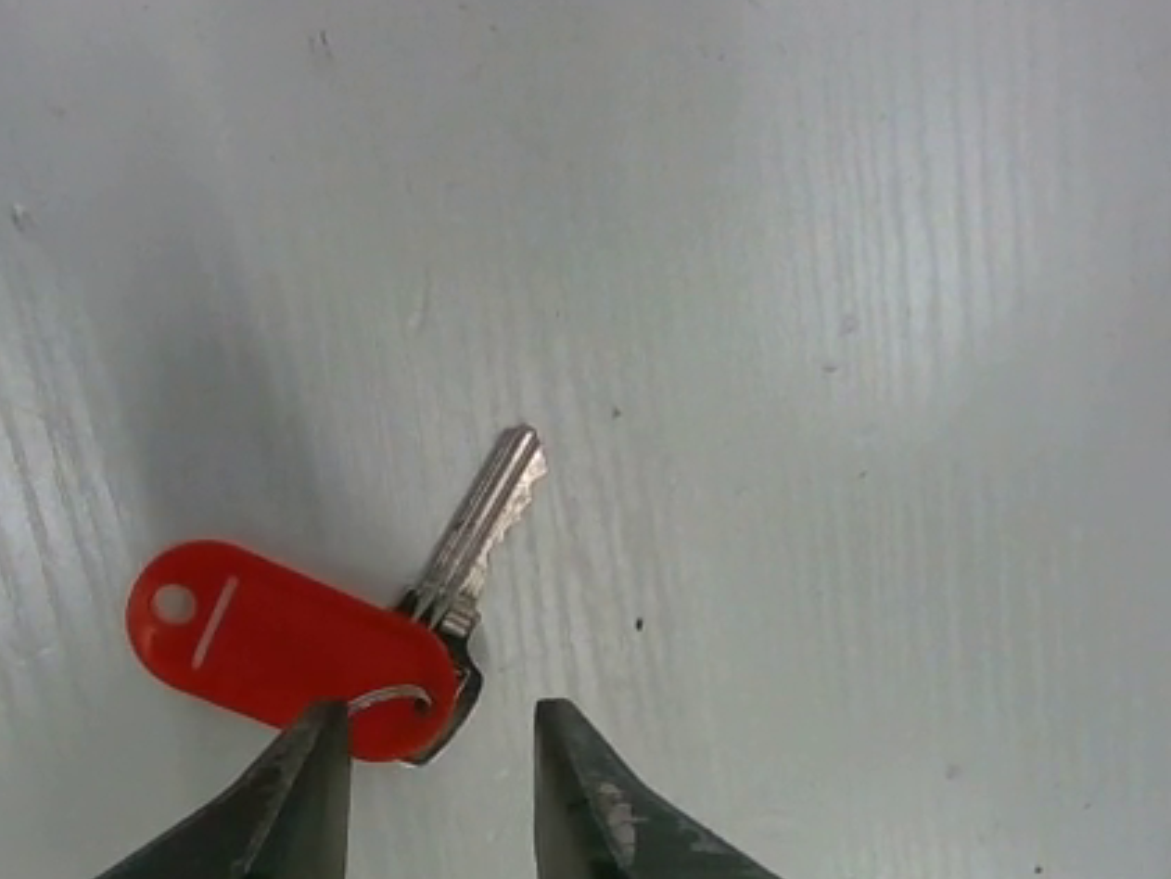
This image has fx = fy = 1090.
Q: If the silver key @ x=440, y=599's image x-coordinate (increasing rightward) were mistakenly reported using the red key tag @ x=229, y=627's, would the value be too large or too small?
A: too small
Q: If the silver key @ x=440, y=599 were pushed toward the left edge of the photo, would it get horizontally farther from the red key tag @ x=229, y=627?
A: no
